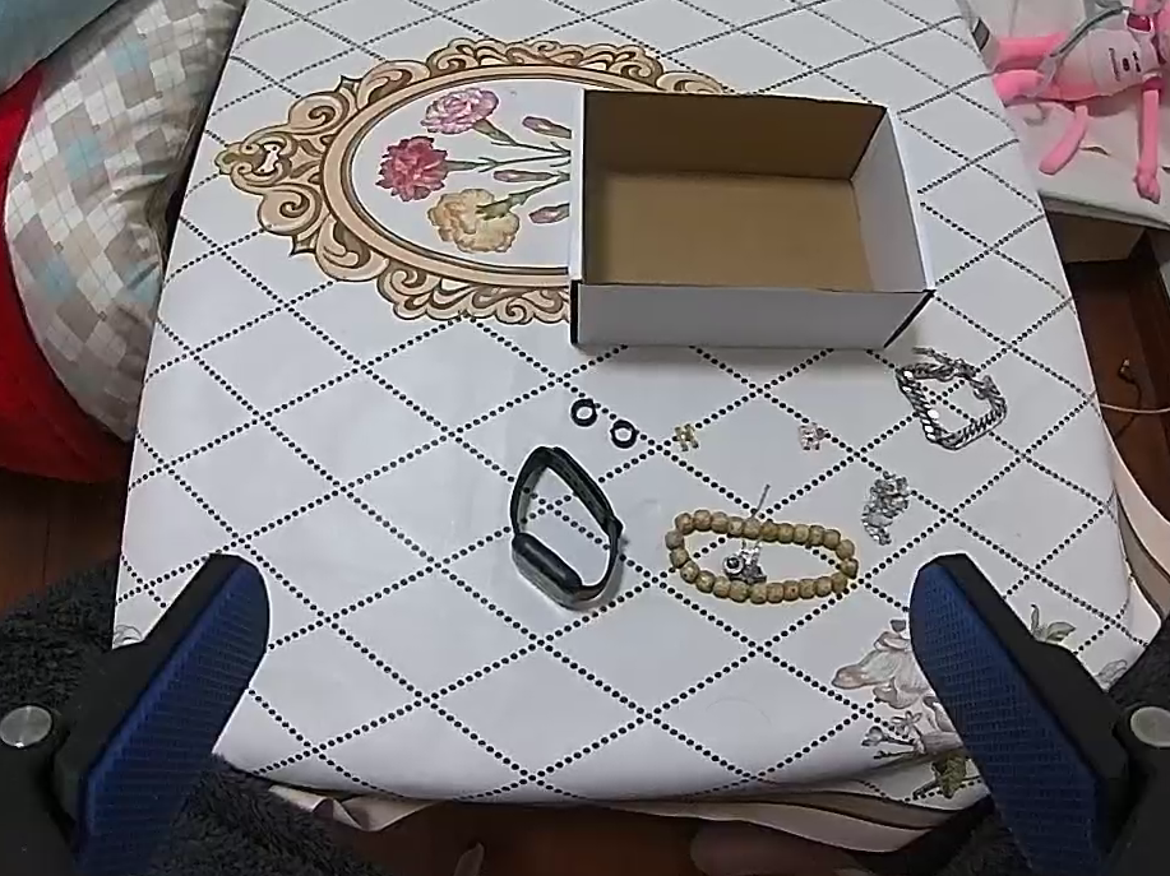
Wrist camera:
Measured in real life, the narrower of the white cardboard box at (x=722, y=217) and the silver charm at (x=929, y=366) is the silver charm.
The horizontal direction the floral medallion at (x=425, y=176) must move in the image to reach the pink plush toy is right.
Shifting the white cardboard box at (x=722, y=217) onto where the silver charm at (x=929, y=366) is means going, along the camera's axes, 11.4 centimetres right, 8.7 centimetres down and 4.0 centimetres back.
